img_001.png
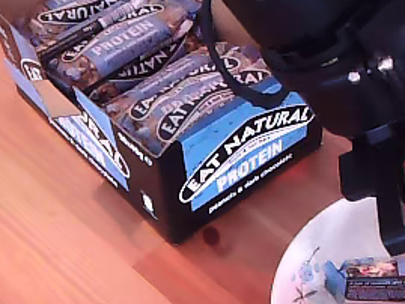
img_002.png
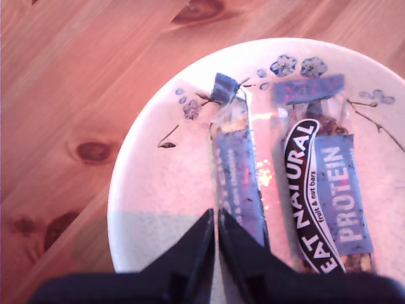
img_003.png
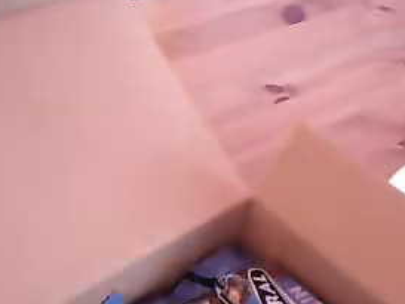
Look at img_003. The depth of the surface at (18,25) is 34.0 cm.
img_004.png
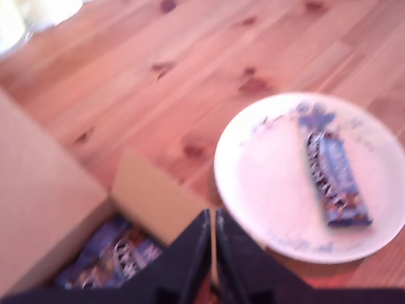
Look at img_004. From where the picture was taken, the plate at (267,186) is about 38.0 cm away.
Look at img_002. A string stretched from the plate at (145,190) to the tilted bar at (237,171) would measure 6.2 cm.
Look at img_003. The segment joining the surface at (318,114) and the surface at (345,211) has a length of 25.5 cm.
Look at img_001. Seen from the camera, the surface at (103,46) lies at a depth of 52.7 cm.
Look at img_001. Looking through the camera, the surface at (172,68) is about 51.3 cm away.
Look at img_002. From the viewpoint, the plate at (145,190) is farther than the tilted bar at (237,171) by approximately 3.0 cm.
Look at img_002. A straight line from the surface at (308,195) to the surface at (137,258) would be 10.1 cm long.
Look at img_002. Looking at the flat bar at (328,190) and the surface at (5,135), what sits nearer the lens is the flat bar at (328,190).
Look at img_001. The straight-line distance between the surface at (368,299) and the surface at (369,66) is 17.9 cm.
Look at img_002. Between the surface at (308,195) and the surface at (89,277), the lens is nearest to the surface at (89,277).
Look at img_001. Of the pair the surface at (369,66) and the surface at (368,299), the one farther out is the surface at (368,299).
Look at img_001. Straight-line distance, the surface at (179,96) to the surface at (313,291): 16.1 cm.
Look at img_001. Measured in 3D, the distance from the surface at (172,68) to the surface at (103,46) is 5.8 cm.
